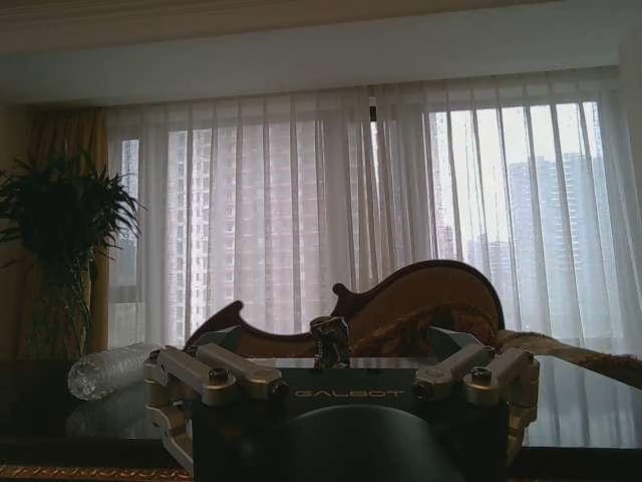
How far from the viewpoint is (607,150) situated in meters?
2.565

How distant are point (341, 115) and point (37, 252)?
2.023m

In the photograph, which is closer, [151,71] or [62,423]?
[62,423]

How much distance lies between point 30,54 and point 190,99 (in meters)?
0.991

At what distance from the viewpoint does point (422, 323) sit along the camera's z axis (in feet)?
5.571

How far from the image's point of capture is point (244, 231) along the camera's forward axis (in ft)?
8.909

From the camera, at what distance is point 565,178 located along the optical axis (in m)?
2.561

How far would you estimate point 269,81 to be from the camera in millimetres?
2501

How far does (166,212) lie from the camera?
9.186 ft

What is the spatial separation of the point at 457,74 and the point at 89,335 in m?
2.926

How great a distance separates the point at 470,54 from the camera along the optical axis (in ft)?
7.299

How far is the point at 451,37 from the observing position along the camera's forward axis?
6.686 ft

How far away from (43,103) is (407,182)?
2.562 m

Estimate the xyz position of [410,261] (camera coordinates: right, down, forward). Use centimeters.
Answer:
(62.5, 12.1, 259.4)

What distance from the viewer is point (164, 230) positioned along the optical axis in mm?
2785

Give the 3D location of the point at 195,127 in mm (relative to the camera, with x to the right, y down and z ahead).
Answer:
(-883, -848, 2855)

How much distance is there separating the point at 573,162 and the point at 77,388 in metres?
2.970

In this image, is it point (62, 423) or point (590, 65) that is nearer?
point (62, 423)

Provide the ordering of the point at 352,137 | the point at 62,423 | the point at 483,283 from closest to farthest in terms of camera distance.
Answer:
1. the point at 62,423
2. the point at 483,283
3. the point at 352,137

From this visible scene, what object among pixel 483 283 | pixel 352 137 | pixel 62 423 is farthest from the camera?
pixel 352 137

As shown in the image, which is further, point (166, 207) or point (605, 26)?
point (166, 207)

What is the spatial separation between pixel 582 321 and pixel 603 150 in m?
1.141

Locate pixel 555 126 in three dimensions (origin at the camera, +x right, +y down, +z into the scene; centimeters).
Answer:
(160.7, -78.8, 261.4)
